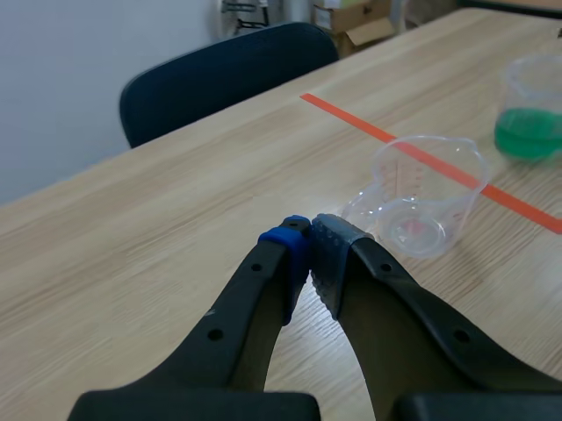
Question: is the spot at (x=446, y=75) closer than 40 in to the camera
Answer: yes

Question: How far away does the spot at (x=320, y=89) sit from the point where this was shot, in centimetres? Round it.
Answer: 60

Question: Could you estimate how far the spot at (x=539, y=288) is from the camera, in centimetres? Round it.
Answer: 29

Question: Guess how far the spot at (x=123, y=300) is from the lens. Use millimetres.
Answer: 336

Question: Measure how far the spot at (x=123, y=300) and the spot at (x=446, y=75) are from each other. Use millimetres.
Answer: 596

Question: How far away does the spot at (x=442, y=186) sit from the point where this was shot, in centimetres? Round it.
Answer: 34

